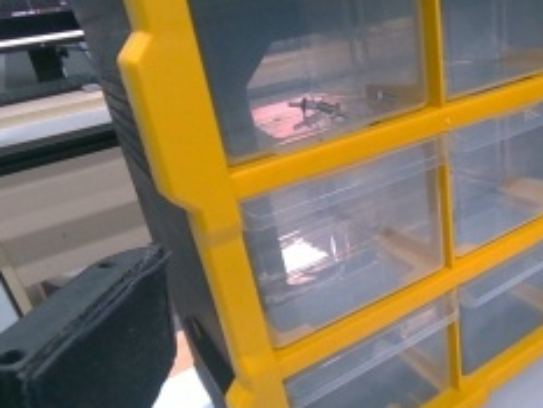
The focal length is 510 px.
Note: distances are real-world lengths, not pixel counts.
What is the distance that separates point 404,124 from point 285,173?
0.207 ft

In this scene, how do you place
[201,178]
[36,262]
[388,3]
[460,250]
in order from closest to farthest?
[201,178] < [388,3] < [460,250] < [36,262]

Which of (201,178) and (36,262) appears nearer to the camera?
(201,178)

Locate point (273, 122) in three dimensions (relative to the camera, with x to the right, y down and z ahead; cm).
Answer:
(0.2, -3.3, 20.9)

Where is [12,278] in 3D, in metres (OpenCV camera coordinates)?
(-0.688, 0.205, 1.483)

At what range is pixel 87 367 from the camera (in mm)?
74

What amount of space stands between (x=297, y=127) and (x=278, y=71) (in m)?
0.023

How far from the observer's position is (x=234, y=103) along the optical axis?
0.659 ft

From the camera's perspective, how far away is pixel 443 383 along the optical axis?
276 mm

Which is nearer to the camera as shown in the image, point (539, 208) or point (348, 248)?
point (348, 248)

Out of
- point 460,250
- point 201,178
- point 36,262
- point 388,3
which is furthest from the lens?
point 36,262

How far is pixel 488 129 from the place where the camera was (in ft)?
0.809

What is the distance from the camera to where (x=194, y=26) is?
189 mm

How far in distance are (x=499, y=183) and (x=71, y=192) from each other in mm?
1429

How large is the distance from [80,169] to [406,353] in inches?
55.68

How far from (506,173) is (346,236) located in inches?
4.28

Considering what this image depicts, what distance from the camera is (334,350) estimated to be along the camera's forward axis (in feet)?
0.756

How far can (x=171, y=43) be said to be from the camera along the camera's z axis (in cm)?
17.9

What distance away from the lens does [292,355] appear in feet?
0.721

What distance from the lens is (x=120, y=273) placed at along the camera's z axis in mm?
87

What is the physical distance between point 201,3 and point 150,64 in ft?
0.103

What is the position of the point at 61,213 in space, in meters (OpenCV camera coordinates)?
(-0.572, 0.029, 1.517)

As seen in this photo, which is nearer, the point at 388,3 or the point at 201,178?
the point at 201,178
